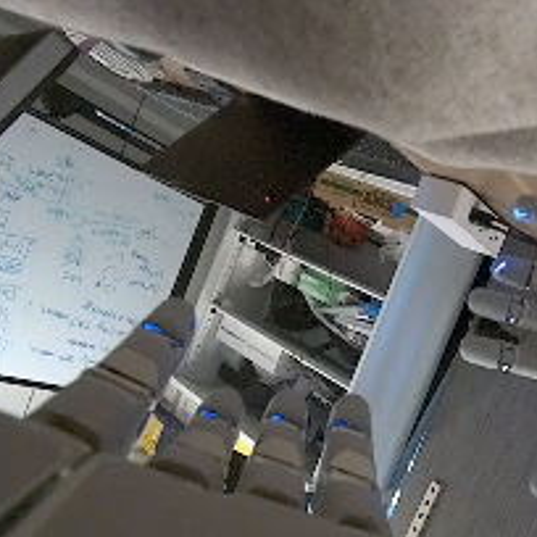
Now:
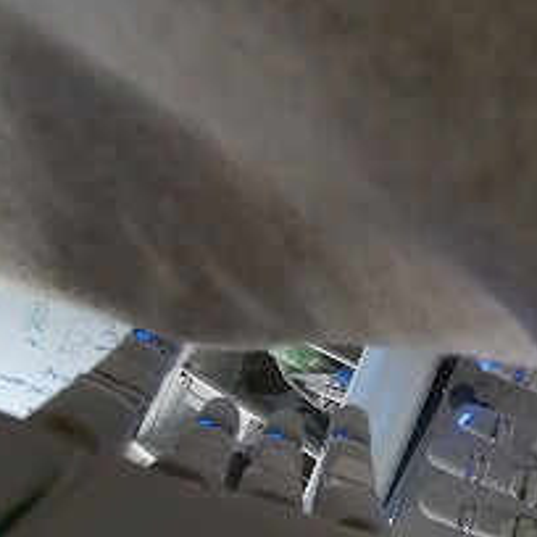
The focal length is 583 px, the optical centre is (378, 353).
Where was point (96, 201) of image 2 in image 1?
out of view
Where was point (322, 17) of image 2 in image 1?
out of view
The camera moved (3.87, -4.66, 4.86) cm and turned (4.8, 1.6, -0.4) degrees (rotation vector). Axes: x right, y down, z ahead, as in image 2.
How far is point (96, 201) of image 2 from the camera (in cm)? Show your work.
Match in image 1: out of view, so can't triangulate
Depth ~ 11.1 cm
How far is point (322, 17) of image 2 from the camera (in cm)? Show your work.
Match in image 1: out of view, so can't triangulate
Depth ~ 4.2 cm
